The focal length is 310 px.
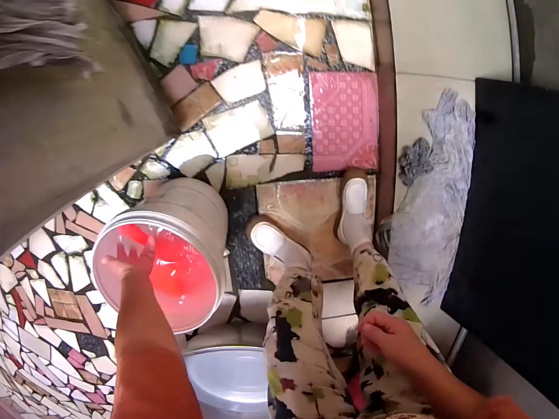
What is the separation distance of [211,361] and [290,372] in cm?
75.1

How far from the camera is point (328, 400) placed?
489mm

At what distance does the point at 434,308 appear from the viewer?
3.280ft

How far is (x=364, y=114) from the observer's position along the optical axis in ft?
2.78

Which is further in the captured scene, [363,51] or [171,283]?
[363,51]

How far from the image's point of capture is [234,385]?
1119mm

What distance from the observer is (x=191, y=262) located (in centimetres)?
64.6

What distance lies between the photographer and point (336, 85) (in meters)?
0.82

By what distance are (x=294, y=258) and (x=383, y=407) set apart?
526 mm

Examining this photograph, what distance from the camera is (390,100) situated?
0.76m

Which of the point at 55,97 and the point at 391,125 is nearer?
the point at 55,97

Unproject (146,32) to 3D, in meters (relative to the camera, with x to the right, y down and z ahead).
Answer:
(-0.373, -0.518, 0.712)

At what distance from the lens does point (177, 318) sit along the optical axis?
2.302 ft

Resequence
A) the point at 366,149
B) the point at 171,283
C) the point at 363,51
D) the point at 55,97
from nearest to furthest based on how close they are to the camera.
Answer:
1. the point at 55,97
2. the point at 171,283
3. the point at 363,51
4. the point at 366,149

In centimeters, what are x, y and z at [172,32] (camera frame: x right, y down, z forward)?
(-30.0, -51.6, 73.2)

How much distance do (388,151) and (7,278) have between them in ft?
5.50

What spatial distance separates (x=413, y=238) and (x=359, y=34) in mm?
635

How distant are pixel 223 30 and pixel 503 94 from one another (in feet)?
2.76

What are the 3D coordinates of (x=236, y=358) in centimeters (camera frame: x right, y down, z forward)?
(-16.4, 59.1, 109.6)

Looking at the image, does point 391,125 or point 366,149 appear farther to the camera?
point 366,149

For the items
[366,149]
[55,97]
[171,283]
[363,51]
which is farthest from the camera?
[366,149]

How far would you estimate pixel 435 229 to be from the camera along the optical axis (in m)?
0.87

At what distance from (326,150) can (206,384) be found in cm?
109.7
